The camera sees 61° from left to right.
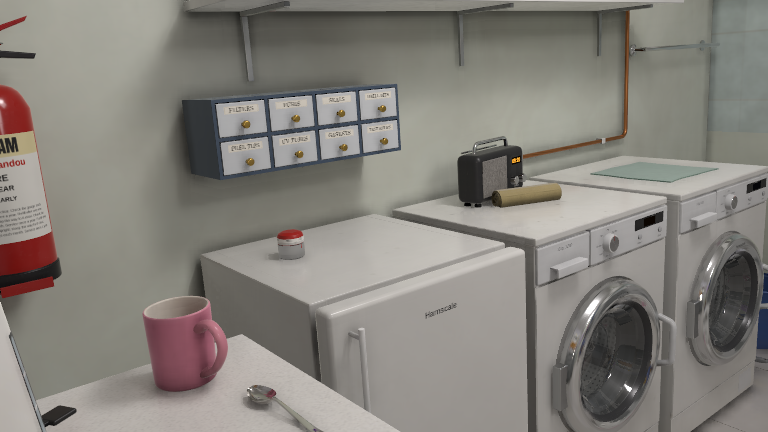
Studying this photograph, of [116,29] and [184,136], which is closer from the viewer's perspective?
[116,29]

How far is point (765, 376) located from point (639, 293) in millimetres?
1160

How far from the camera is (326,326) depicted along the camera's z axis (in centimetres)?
119.0

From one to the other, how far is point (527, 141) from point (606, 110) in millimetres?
493

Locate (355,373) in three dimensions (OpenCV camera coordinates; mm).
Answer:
(-54, 298, 1237)

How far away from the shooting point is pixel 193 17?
154.8cm

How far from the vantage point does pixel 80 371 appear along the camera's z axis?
149.9cm

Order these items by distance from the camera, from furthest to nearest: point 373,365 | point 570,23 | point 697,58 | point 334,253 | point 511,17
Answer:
point 697,58, point 570,23, point 511,17, point 334,253, point 373,365

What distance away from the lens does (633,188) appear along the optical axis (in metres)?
2.059

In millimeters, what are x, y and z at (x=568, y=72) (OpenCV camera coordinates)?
(692, -538, 2448)

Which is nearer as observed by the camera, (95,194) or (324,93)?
(95,194)

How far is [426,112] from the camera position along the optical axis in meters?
2.040

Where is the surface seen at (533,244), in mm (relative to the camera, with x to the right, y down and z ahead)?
(360, 69, 1571)

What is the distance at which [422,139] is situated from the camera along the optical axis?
204.5cm

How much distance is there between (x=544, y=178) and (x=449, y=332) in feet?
3.629

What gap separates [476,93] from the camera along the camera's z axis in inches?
85.20

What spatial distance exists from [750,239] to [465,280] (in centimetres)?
131.1

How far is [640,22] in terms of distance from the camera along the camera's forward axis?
2.694 metres

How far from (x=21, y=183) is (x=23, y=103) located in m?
0.152

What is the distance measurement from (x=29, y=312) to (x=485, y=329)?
99.6 cm

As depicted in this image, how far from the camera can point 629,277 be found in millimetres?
1852

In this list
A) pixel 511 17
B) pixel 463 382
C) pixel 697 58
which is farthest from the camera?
pixel 697 58

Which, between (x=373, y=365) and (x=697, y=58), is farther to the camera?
(x=697, y=58)
